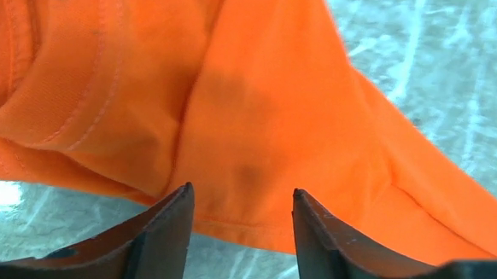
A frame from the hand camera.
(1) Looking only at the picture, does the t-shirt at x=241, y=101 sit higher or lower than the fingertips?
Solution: In the picture, the t-shirt at x=241, y=101 appears higher than the fingertips.
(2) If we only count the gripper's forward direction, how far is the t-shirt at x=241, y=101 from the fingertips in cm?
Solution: Approx. 5.7 centimetres.
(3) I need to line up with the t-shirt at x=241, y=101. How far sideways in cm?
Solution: It's 0.3 centimetres left.
